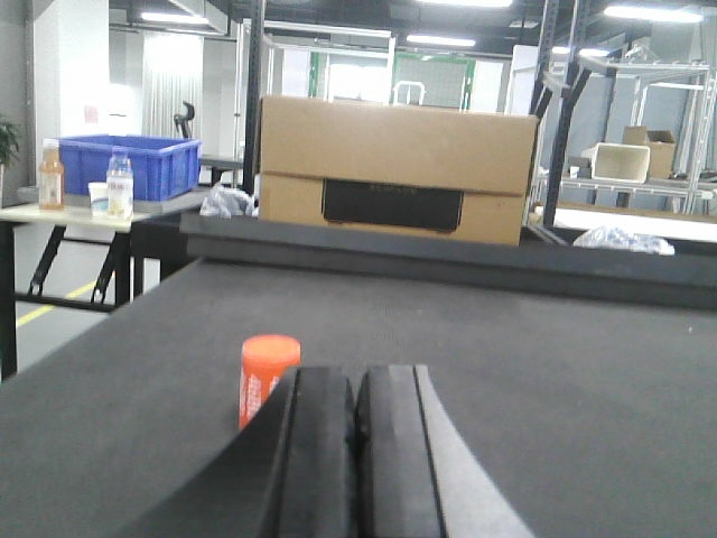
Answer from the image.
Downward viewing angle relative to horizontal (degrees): 15
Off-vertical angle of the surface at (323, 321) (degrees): 90
